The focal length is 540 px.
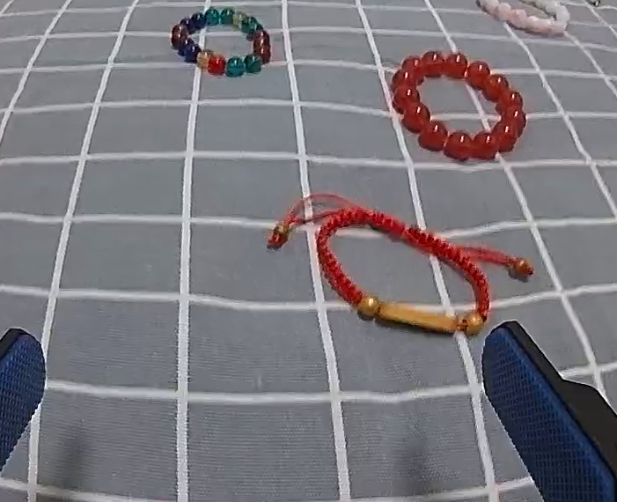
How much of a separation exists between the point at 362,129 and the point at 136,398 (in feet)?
0.526

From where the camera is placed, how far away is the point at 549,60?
30.2cm

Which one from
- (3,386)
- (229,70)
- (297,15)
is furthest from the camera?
(297,15)

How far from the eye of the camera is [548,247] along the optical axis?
0.717ft

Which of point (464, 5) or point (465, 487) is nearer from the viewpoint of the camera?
point (465, 487)

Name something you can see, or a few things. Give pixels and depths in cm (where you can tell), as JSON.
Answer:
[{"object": "pale pink bead bracelet", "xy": [521, 5]}, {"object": "large glossy red bead bracelet", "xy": [459, 104]}, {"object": "tan bar bead", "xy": [416, 319], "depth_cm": 19.2}, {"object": "multicoloured glass bead bracelet", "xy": [222, 40]}]

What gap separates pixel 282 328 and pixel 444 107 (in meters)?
0.152

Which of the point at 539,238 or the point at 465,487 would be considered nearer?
the point at 465,487

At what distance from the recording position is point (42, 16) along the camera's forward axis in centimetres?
30.7

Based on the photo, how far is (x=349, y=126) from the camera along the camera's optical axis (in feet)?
0.836

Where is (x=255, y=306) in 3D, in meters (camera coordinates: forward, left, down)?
(0.194, 0.019, 0.020)

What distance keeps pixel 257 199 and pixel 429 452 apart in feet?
0.396

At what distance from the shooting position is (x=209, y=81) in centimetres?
26.8

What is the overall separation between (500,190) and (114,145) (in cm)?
17.9

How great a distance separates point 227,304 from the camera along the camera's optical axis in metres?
0.193

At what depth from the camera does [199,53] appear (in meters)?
0.277

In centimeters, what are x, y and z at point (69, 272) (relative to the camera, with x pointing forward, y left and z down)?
(19.3, 9.1, 1.0)

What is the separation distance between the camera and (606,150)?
256 millimetres
